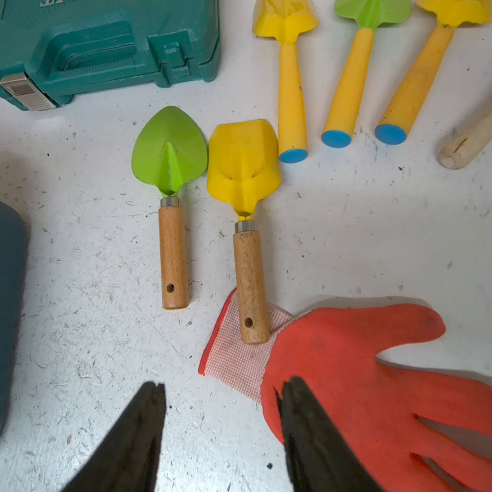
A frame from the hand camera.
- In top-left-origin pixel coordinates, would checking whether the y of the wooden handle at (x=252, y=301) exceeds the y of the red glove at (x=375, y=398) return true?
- No.
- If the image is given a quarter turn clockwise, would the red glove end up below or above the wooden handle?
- Below.
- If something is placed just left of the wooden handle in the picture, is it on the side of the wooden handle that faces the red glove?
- No.
